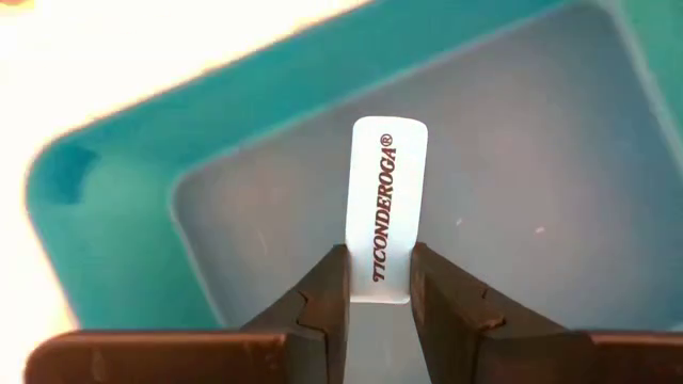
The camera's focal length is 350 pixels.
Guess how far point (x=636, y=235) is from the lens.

7 inches

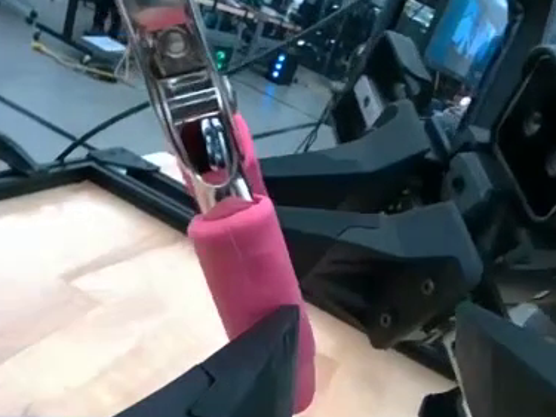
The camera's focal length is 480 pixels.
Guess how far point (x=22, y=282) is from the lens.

15 inches

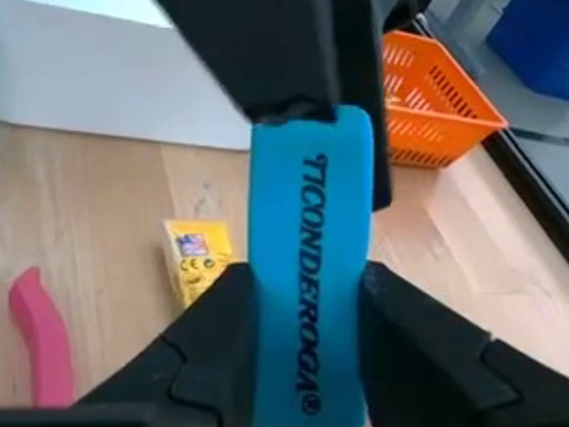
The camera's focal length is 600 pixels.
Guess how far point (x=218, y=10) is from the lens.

3 inches

